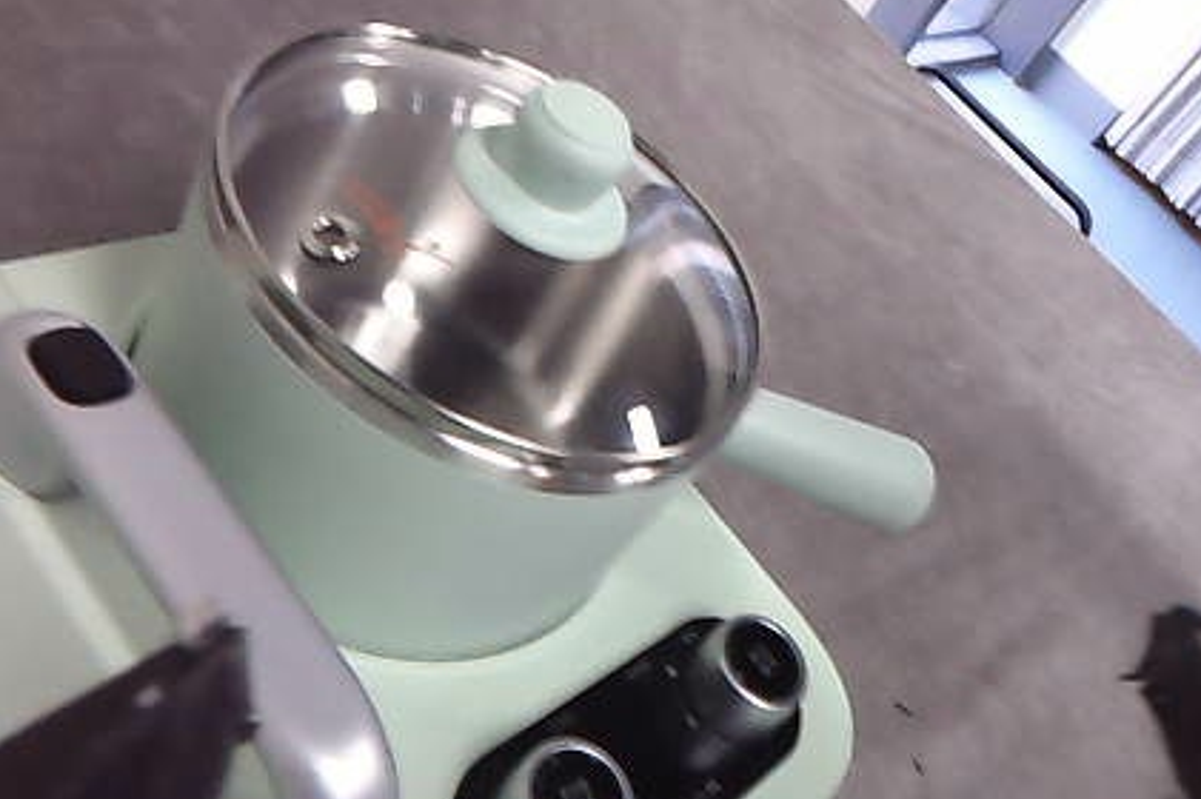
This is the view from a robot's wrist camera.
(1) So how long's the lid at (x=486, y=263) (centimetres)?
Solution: About 14.9 cm.
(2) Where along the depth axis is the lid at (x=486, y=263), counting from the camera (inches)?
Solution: About 12.9 in.
